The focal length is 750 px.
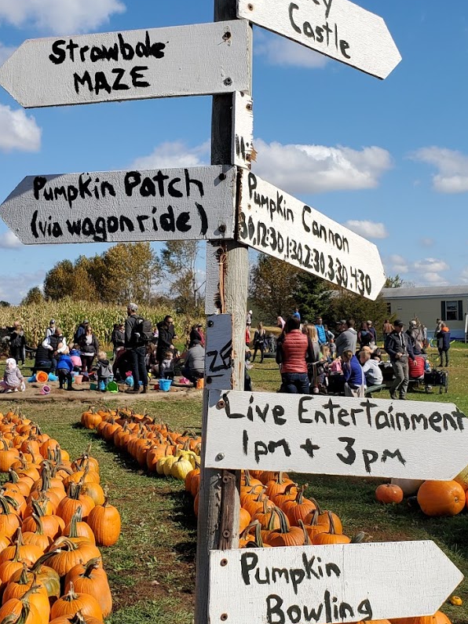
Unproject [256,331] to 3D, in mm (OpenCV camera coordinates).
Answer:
(963, 848, 31843)

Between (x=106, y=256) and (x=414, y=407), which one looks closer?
(x=414, y=407)

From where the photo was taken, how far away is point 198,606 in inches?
78.0

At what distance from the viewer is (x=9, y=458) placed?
9111mm

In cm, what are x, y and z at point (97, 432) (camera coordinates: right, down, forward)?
(-231, 204, 1267)

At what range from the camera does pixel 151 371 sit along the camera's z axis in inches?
855

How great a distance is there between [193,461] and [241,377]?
24.0 ft

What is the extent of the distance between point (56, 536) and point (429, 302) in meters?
55.5

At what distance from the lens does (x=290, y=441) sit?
201cm

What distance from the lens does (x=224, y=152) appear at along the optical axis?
215cm

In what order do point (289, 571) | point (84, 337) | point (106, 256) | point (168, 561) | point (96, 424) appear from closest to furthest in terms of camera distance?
point (289, 571)
point (168, 561)
point (96, 424)
point (84, 337)
point (106, 256)

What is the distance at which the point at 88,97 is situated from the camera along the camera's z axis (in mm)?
2296

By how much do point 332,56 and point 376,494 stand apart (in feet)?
20.8

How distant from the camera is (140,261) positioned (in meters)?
62.2

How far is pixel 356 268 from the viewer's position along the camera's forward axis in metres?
2.36

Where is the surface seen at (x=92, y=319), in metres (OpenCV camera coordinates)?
(-7.32, 0.43, 38.98)

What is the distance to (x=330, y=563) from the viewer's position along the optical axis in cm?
197

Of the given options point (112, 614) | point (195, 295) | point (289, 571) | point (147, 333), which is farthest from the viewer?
point (195, 295)

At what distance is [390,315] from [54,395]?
35096 mm

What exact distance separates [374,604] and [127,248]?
64.7 m

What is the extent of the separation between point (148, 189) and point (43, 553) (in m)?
3.93

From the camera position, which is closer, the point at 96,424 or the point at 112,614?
the point at 112,614

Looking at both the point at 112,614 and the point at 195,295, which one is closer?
the point at 112,614
